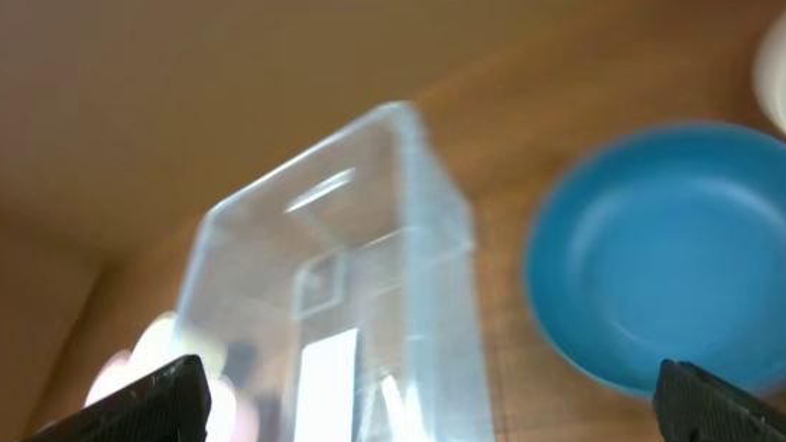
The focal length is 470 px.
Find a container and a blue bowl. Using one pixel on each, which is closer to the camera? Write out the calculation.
Container: pixel (330, 298), depth ≈ 52.4 cm
Blue bowl: pixel (697, 262), depth ≈ 33.7 cm
Compare the depths: 33.7 < 52.4
Closer: blue bowl
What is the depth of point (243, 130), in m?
0.720
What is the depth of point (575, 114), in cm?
47.9
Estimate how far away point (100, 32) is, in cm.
59.4
